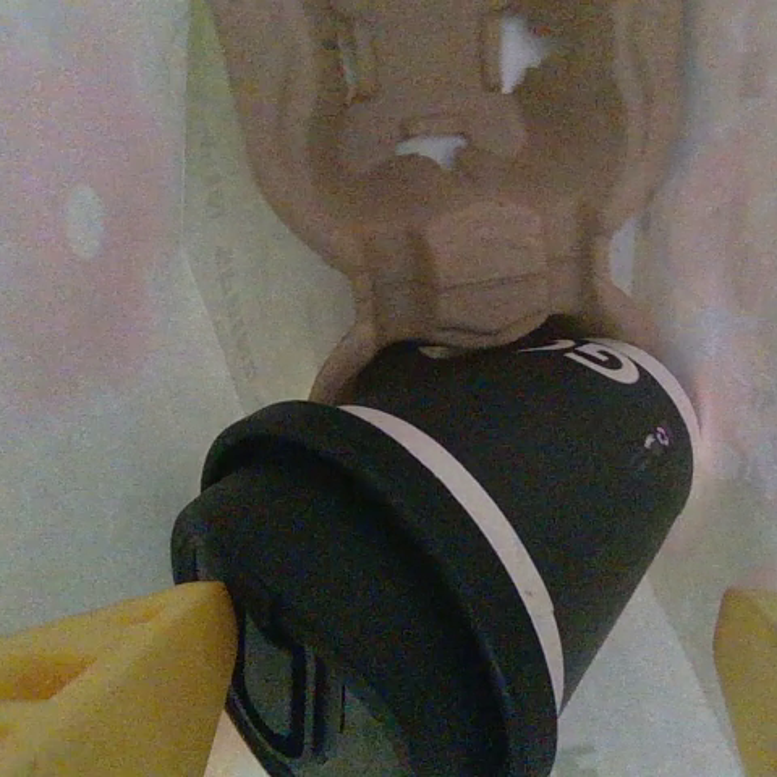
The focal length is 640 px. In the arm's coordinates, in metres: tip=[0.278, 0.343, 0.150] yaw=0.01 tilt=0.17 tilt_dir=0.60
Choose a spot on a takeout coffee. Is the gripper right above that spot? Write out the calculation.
Takeout coffee: at (505, 470)
Spot straight below the gripper: (478, 615)
Gap right in the picture ≈ 0.006 m
Gap up in the picture ≈ 0.016 m
Picture right, in the arm's axes = (cos(yaw), sin(yaw)) = (cos(0.01), sin(0.01)) = (1.000, 0.010)
Picture up, in the arm's axes = (-sin(yaw), cos(yaw)) = (-0.010, 1.000)
Move = gap right × picture right + gap up × picture up = 0.006 × (1.000, 0.010) + 0.016 × (-0.010, 1.000) = (0.006, 0.016) m
Goal = tip + move = (0.278, 0.343) + (0.006, 0.016) = (0.284, 0.359) m
Length of the move = √(0.006² + 0.016²) = 0.017 m
Lined up (within 0.02 m)? 0.017 < 0.02, so yes
